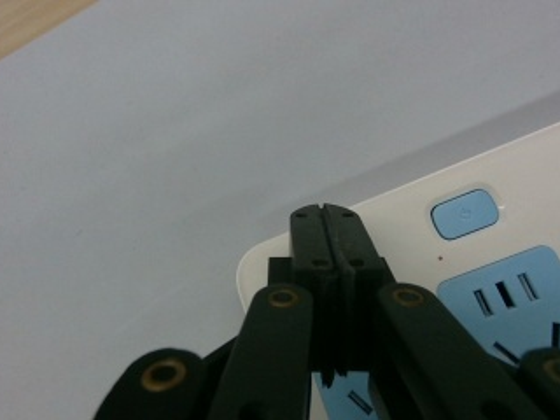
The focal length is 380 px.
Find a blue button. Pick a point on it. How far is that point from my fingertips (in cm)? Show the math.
Where the fingertips would meet: at (322, 235), depth ≈ 11.4 cm
Blue button: at (464, 212), depth ≈ 11.3 cm
Ahead = object depth - fingertip depth = 11.3 - 11.4 = -0.1 cm
Right of the fingertips ≈ 4.2 cm
Down from the fingertips ≈ -0.7 cm
Total distance = √(ahead² + right² + down²) = √((-0.1)² + 4.2² + (-0.7)²) = 4.3 cm
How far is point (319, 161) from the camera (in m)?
0.16
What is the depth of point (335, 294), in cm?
7.9
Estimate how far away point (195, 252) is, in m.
0.16
